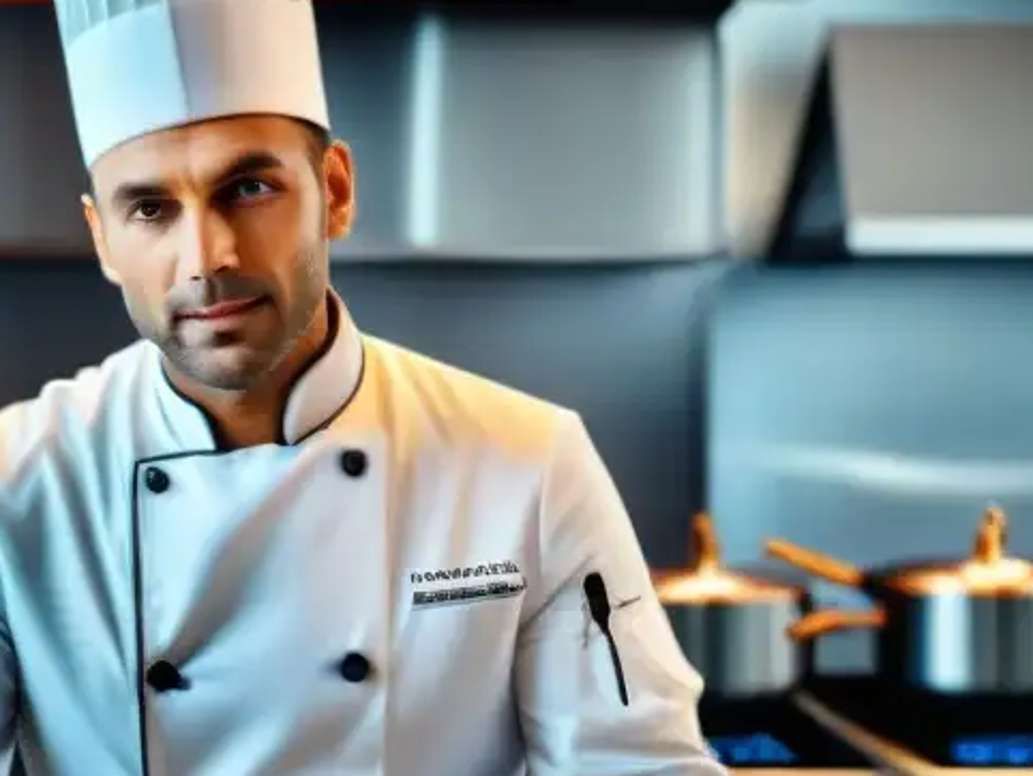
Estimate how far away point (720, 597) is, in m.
3.23
